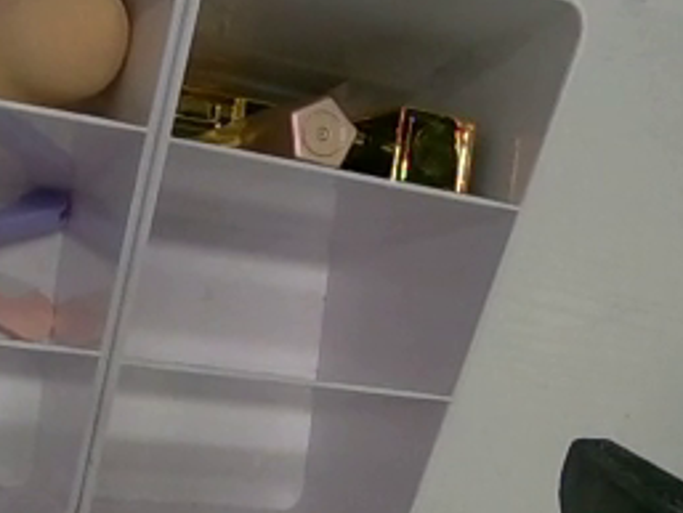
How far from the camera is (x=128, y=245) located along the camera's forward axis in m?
0.235

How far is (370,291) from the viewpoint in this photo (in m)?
0.329

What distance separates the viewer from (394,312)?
314 mm

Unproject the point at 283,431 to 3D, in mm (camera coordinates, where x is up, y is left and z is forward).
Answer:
(-60, 20, 351)

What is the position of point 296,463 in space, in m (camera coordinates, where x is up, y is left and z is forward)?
(-0.071, 0.016, 0.352)

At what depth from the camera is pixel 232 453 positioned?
1.127 feet

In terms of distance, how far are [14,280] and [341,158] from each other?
11.9 cm

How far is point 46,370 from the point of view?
0.317 m

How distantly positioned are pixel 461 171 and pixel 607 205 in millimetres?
156

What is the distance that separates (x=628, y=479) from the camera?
0.403 feet

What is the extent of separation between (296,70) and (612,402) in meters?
0.182

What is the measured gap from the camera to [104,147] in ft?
0.784

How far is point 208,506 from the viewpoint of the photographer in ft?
1.117

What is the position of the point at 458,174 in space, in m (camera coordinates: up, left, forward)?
(0.021, -0.030, 0.273)

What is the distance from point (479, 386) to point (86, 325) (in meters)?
0.168

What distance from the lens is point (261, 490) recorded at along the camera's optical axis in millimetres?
348

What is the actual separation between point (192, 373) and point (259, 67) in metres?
0.101

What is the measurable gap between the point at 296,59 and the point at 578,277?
0.490ft
